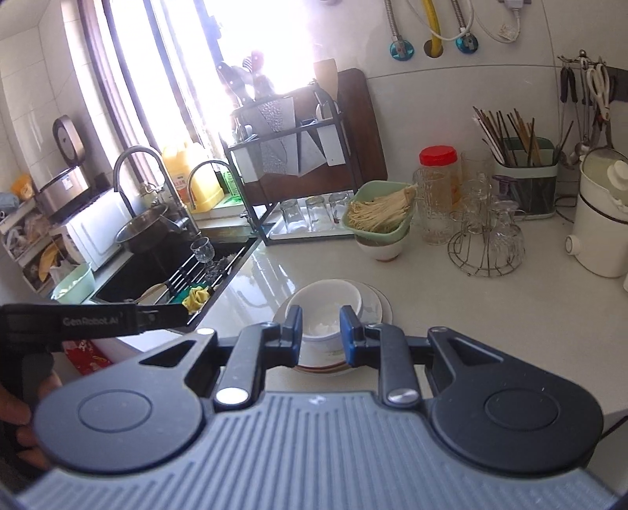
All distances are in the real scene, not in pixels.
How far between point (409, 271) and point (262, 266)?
0.367m

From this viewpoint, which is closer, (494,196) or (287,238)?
(494,196)

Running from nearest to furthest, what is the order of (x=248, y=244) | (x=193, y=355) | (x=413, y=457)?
(x=413, y=457)
(x=193, y=355)
(x=248, y=244)

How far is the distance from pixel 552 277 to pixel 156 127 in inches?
58.22

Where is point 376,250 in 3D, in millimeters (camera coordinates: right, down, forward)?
(113, 15, 566)

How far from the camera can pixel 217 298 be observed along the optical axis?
0.668 metres

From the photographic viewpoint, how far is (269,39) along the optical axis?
63.9 centimetres

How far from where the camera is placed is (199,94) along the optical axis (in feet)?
3.029

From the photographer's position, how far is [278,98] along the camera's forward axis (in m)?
0.557

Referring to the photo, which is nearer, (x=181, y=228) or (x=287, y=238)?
(x=287, y=238)

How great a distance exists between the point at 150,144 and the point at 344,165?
3.331ft

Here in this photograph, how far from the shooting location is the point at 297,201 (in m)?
0.787

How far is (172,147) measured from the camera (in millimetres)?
967

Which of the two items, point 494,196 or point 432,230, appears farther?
point 432,230

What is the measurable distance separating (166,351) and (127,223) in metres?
1.350

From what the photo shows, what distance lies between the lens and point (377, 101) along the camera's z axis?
642 mm

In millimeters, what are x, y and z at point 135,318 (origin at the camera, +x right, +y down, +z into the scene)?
(-110, 45, 145)

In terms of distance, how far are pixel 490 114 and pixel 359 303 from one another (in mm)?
474

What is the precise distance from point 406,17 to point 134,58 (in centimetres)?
115.0

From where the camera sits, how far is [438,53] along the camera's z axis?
51.7cm

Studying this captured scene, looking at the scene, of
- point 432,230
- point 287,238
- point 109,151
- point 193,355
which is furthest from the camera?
point 109,151

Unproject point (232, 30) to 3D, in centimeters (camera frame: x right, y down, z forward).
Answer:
(-25.3, -62.8, 66.0)

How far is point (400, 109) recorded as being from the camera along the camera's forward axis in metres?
0.635
